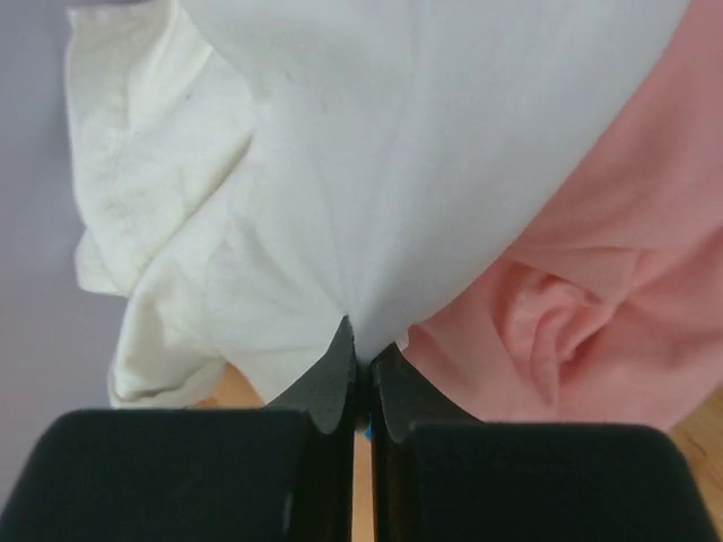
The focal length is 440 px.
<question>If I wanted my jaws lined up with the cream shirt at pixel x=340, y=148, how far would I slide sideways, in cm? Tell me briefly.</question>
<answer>It's 0.9cm to the left.</answer>
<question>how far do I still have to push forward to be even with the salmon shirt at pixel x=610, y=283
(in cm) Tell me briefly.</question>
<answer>1.8cm more.</answer>
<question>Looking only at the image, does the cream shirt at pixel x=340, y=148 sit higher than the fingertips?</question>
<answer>Yep.</answer>
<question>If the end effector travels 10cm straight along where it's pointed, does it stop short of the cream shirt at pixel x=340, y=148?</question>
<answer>nope</answer>
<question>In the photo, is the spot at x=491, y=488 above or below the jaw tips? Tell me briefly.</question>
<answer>In the photo, the spot at x=491, y=488 is below the jaw tips.</answer>
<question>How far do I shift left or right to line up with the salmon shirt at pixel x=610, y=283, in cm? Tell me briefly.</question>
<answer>8.7cm to the right or so.</answer>
